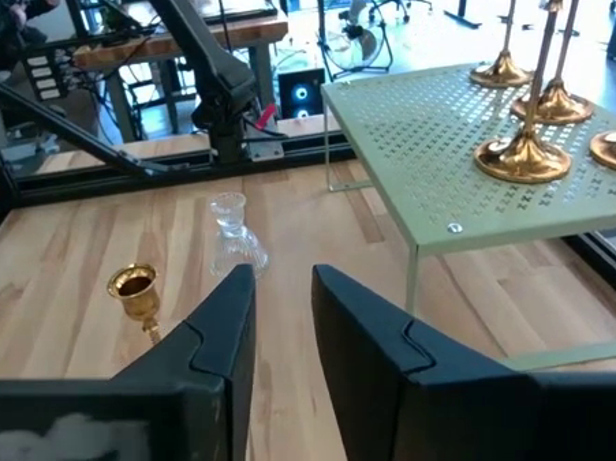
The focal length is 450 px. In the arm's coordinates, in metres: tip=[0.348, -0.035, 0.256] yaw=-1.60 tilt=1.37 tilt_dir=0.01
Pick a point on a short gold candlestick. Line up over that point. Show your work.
Short gold candlestick: at (133, 281)
Spot straight below the gripper: below the image
Error right in the image ≈ -0.108 m
Error up in the image ≈ 0.143 m
Image right, in the arm's axes = (cos(yaw), sin(yaw)) = (cos(-1.60), sin(-1.60)) = (-0.029, -1.000)
Image up, in the arm's axes = (-sin(yaw), cos(yaw)) = (1.000, -0.029)
Move = error right × image right + error up × image up = -0.108 × (-0.029, -1.000) + 0.143 × (1.000, -0.029) = (0.146, 0.104) m
Goal = tip + move = (0.348, -0.035) + (0.146, 0.104) = (0.494, 0.069) m
Length of the move = √(0.146² + 0.104²) = 0.179 m
Lined up before moving (within 0.02 m)? 0.179 ≥ 0.02, so no
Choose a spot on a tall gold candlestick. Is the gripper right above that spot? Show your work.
Tall gold candlestick: at (563, 108)
Spot straight below the gripper: below the image
Error right in the image ≈ 0.254 m
Error up in the image ≈ 0.302 m
Image right, in the arm's axes = (cos(yaw), sin(yaw)) = (cos(-1.60), sin(-1.60)) = (-0.029, -1.000)
Image up, in the arm's axes = (-sin(yaw), cos(yaw)) = (1.000, -0.029)
Move = error right × image right + error up × image up = 0.254 × (-0.029, -1.000) + 0.302 × (1.000, -0.029) = (0.295, -0.263) m
Goal = tip + move = (0.348, -0.035) + (0.295, -0.263) = (0.643, -0.298) m
Length of the move = √(0.295² + (-0.263)²) = 0.395 m
Lined up (within 0.02 m)? 0.395 ≥ 0.02, so no
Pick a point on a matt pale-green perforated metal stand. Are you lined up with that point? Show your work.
Matt pale-green perforated metal stand: at (414, 117)
Spot straight below the gripper: below the image
Error right in the image ≈ 0.136 m
Error up in the image ≈ 0.345 m
Image right, in the arm's axes = (cos(yaw), sin(yaw)) = (cos(-1.60), sin(-1.60)) = (-0.029, -1.000)
Image up, in the arm's axes = (-sin(yaw), cos(yaw)) = (1.000, -0.029)
Move = error right × image right + error up × image up = 0.136 × (-0.029, -1.000) + 0.345 × (1.000, -0.029) = (0.341, -0.146) m
Goal = tip + move = (0.348, -0.035) + (0.341, -0.146) = (0.689, -0.181) m
Length of the move = √(0.341² + (-0.146)²) = 0.371 m
Lined up (within 0.02 m)? 0.371 ≥ 0.02, so no
